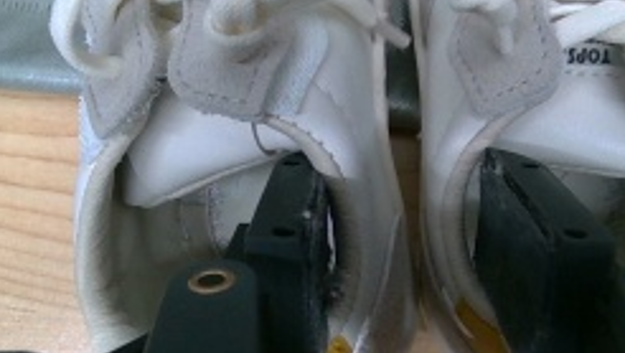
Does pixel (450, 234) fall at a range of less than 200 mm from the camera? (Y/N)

Y

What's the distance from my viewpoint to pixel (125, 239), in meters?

About 0.12 m.

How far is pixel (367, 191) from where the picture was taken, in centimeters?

It's 10 cm away.

